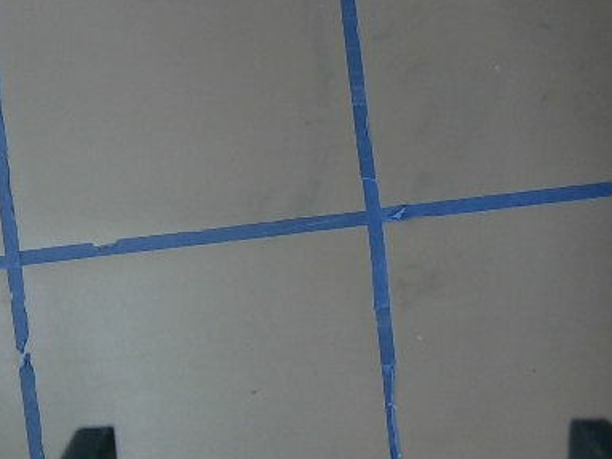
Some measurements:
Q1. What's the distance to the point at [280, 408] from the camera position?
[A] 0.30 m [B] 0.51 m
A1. [B]

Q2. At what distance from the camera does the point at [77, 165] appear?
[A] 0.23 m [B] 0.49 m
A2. [B]

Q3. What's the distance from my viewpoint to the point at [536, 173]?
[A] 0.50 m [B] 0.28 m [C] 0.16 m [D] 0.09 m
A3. [A]

